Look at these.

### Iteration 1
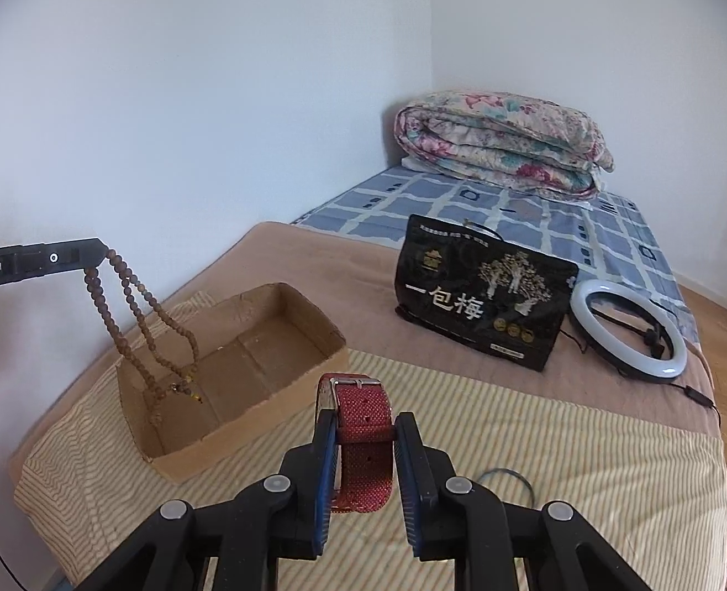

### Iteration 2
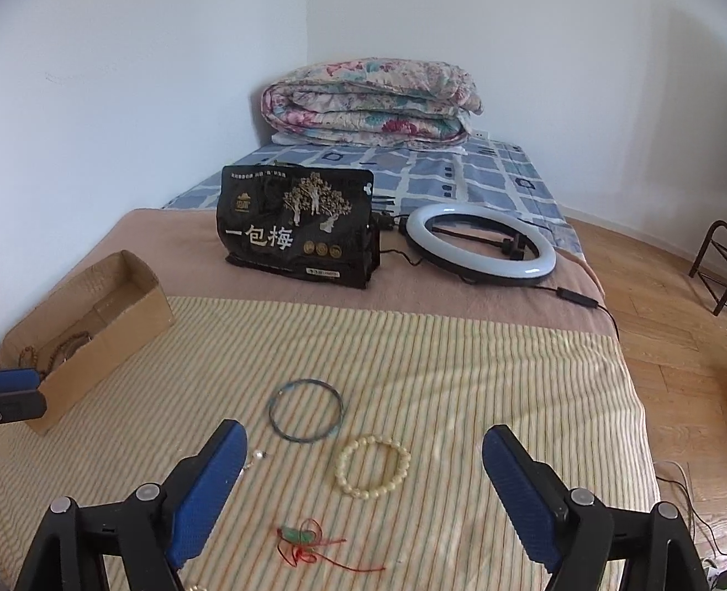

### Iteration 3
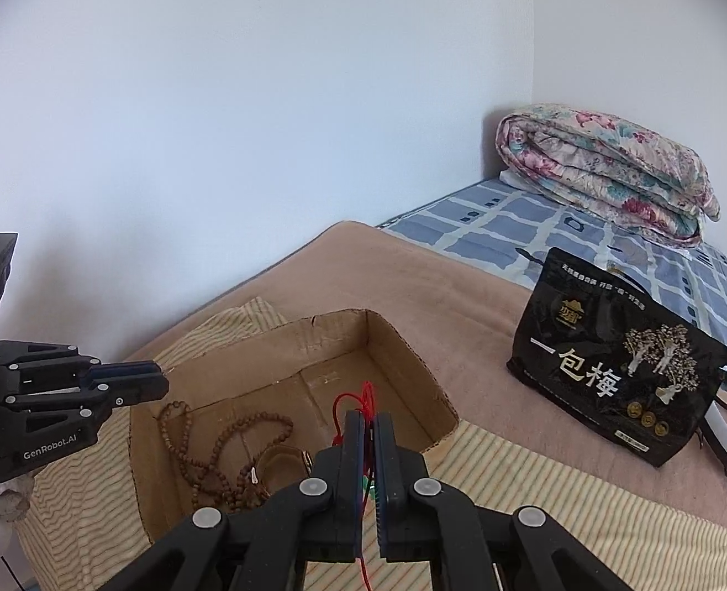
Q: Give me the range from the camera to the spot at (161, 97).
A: 312mm
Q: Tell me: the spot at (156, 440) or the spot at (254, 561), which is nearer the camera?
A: The spot at (254, 561)
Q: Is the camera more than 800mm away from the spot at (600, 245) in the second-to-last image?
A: Yes
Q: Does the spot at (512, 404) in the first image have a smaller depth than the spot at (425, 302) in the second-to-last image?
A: Yes
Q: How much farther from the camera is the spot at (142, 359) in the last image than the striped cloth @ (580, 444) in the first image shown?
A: 74mm
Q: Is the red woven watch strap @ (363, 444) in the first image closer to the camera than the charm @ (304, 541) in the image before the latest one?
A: Yes
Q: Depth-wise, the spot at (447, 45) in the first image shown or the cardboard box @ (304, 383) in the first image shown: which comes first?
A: The cardboard box @ (304, 383) in the first image shown
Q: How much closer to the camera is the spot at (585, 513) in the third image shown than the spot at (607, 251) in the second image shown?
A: 1037mm
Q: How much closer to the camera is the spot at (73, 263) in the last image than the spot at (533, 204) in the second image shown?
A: 459mm
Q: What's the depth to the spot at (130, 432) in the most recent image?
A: 221mm
